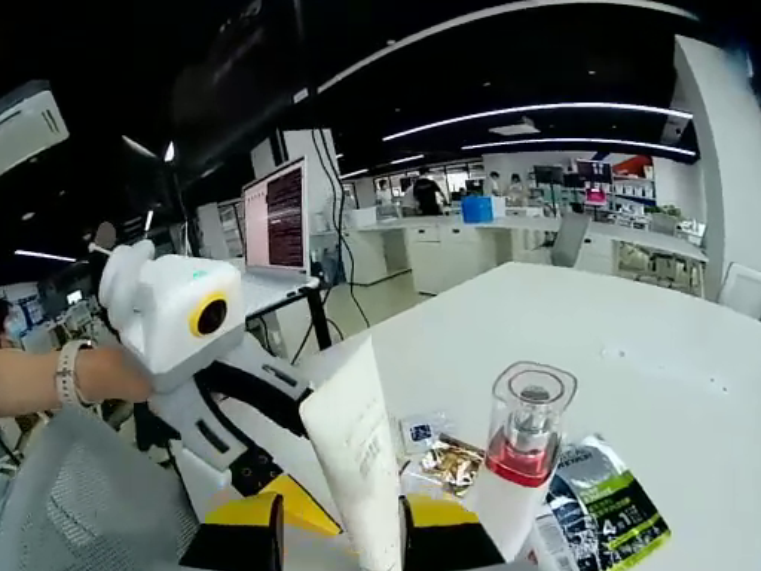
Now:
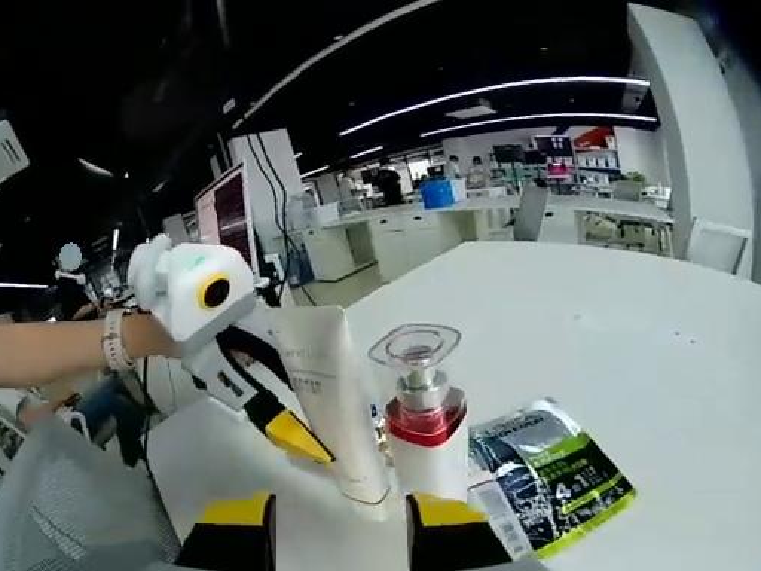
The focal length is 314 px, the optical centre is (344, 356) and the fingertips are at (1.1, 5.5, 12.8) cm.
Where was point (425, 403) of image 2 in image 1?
[531, 445]
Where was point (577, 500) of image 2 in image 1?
[620, 537]
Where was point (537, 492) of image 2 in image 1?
[586, 528]
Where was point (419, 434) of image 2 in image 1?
[522, 475]
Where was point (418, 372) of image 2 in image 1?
[534, 416]
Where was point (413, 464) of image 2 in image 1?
[509, 502]
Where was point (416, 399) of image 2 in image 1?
[524, 439]
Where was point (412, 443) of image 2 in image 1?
[512, 482]
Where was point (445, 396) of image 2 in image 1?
[548, 440]
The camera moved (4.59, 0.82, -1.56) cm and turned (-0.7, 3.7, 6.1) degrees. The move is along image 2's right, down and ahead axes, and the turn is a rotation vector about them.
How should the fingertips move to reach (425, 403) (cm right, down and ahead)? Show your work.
In image 1: (531, 445)
Lens distortion: too large to triangulate
Estimated depth ≈ 14.7 cm
Right of the camera = (x − centre x) × depth / focal length = (425 − 344) × 14.7 / 314 = 3.8 cm
Down from the camera = (y − centre y) × depth / focal length = (403 − 356) × 14.7 / 314 = 2.2 cm
From the fingertips = (right, down, depth) − fingertips = (3.8, 2.2, 14.7) − (1.1, 5.5, 12.8) = (2.7, -3.3, 1.9) cm
Between the fingers? no
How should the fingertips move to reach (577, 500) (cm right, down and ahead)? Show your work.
In image 1: (620, 537)
Lens distortion: too large to triangulate
Estimated depth ≈ 17.8 cm
Right of the camera ≈ 18.6 cm
Down from the camera ≈ 11.5 cm
From the fingertips = (right, down, depth) − fingertips = (18.6, 11.5, 17.8) − (1.1, 5.5, 12.8) = (17.5, 6.0, 5.0) cm
Between the fingers? no
